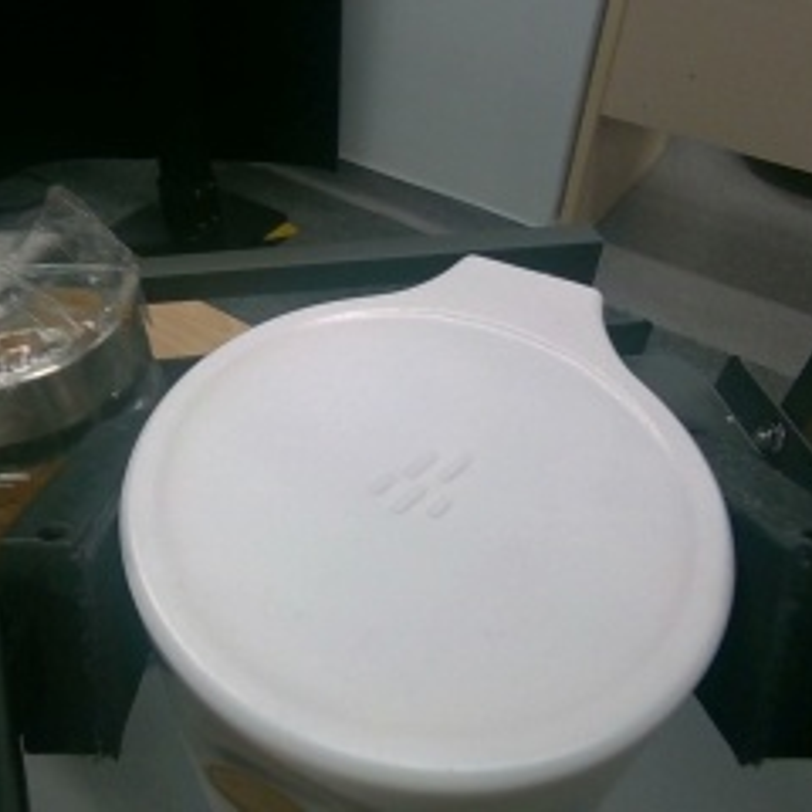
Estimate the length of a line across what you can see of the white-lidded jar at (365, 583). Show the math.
Actual size ≈ 6.0 cm
Endpoints: (158, 647), (711, 478)
Size in pixels = √((711 - 158)² + (647 - 478)²) = 578 px
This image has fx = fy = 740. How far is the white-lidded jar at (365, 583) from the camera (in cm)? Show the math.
Depth = focal length × actual size / size in pixels = 740 × 6.0 / 578 = 7.7 cm
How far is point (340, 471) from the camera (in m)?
0.08
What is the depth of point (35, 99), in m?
1.46
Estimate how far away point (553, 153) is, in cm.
158.1
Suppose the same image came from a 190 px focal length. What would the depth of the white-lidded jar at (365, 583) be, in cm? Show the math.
Depth = focal length × actual size / size in pixels = 190 × 6.0 / 578 = 2.0 cm
